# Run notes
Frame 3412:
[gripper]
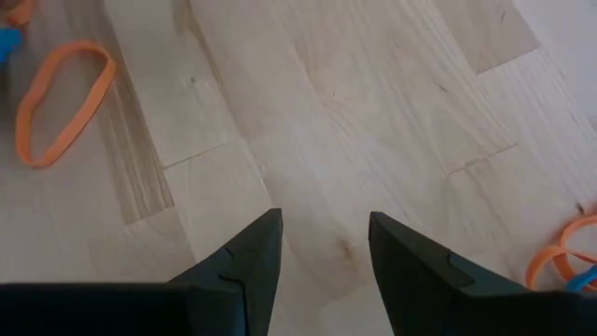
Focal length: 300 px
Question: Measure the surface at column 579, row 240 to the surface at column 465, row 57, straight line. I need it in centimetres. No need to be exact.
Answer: 12cm

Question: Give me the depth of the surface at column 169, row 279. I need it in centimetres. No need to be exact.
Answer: 15cm

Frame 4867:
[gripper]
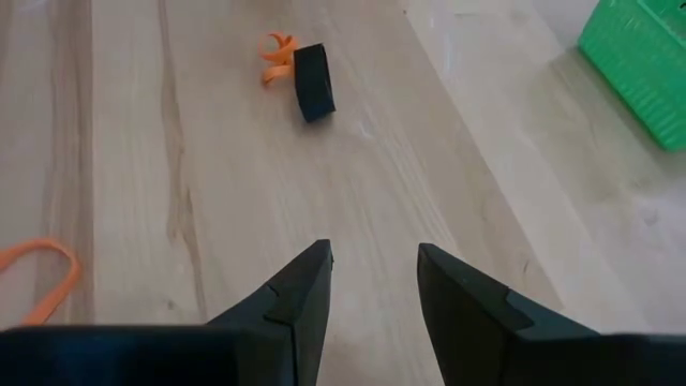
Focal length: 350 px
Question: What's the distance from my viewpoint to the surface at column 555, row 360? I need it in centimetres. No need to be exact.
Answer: 5cm

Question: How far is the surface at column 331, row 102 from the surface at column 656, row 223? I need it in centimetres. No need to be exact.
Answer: 24cm

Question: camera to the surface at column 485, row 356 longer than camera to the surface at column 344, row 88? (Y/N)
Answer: N

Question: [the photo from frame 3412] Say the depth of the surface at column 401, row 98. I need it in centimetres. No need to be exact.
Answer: 17cm

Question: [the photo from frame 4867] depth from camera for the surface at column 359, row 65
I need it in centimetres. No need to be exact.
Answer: 26cm

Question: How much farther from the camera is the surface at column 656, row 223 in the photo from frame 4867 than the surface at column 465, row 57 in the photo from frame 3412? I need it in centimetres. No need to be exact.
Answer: 6cm

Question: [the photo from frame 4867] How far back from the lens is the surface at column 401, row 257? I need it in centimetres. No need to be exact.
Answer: 19cm

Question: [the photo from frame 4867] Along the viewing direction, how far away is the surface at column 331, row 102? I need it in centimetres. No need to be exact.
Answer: 22cm

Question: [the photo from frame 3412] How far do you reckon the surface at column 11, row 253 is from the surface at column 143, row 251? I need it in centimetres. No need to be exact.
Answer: 6cm

